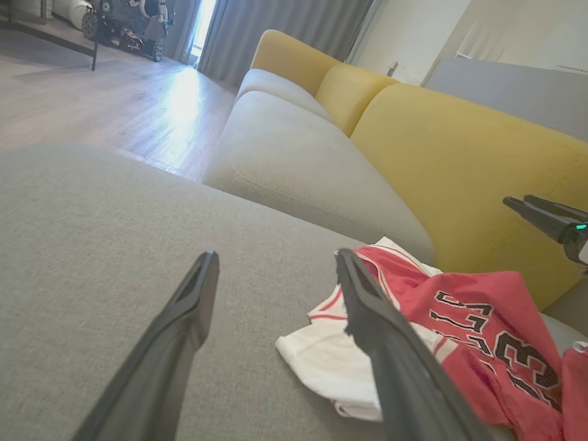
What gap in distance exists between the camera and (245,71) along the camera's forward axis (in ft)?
11.163

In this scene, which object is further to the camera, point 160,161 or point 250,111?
point 160,161

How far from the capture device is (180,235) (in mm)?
288

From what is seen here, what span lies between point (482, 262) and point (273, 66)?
98.63 inches

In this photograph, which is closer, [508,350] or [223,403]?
[223,403]

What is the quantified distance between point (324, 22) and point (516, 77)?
8.715 ft

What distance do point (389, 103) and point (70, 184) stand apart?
4.403 ft

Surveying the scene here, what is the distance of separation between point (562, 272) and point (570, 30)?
1.258m

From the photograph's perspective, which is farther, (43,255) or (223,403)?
(43,255)

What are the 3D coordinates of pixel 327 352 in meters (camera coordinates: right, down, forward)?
(0.025, 0.099, 0.222)

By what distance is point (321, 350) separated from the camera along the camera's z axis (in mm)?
222

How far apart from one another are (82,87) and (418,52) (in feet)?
6.451

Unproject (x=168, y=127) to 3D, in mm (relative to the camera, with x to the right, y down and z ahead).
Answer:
(-665, -497, 1568)

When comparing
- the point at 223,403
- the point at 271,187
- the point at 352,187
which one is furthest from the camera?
the point at 352,187

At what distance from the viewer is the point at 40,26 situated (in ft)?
7.125

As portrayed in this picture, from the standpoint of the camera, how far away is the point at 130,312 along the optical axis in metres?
0.196

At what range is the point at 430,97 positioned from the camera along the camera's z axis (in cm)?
114.2

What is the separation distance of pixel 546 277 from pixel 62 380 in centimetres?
91.4

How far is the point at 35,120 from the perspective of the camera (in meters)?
1.053

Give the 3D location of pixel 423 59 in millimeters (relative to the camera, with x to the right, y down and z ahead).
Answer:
(771, -964, 1851)

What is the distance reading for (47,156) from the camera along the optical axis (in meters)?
0.325

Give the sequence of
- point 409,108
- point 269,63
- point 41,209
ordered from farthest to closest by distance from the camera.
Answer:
point 269,63 > point 409,108 > point 41,209

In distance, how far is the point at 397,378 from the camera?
6.4 centimetres
